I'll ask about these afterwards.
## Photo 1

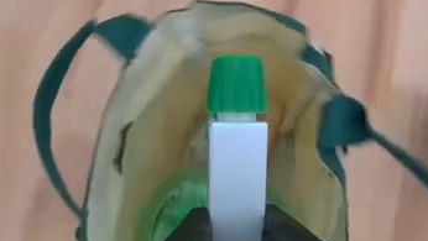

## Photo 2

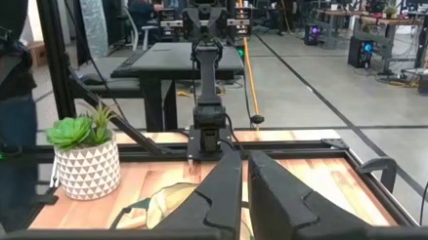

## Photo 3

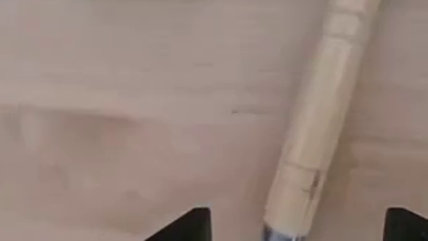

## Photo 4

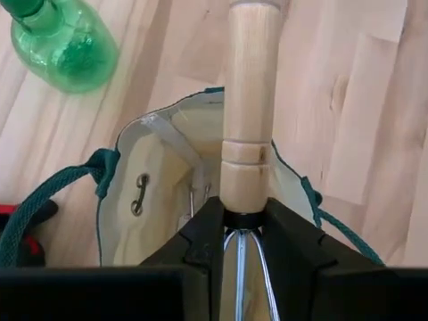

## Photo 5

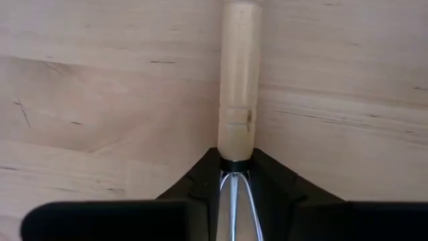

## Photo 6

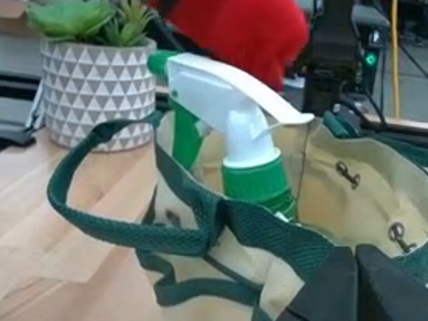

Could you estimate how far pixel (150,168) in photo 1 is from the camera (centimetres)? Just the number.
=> 14.7
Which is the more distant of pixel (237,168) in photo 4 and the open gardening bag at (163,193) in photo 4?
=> open gardening bag at (163,193) in photo 4
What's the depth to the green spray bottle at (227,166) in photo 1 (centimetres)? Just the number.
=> 9.4
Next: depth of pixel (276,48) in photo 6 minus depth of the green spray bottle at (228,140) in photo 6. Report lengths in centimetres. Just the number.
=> 5.8
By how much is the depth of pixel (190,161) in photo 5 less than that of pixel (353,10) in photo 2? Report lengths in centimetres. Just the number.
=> 543.7
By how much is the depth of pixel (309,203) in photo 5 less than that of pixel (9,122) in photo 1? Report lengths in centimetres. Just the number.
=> 30.2
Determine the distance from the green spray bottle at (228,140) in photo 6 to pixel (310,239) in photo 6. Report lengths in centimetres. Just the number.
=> 7.2
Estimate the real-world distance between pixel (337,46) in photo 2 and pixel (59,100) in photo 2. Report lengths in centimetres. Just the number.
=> 696.8
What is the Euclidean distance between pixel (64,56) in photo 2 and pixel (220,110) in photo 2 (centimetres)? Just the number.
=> 39.8
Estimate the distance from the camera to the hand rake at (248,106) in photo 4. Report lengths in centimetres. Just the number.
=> 9.2
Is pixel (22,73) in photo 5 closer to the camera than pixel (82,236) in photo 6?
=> yes
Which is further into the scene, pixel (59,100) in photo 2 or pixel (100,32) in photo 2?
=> pixel (100,32) in photo 2
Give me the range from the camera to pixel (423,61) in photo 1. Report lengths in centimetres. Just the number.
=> 36.5
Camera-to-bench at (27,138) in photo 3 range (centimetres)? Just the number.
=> 19.8
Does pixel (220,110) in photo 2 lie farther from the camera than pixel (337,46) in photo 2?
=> no
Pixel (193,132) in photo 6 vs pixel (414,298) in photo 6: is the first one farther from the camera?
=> yes
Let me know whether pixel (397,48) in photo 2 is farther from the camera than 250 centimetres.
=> yes
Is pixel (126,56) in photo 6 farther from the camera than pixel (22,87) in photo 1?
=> yes
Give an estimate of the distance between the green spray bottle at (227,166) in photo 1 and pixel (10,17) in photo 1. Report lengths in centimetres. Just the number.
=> 38.0
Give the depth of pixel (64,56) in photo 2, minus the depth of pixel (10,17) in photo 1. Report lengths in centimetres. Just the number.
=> 34.9
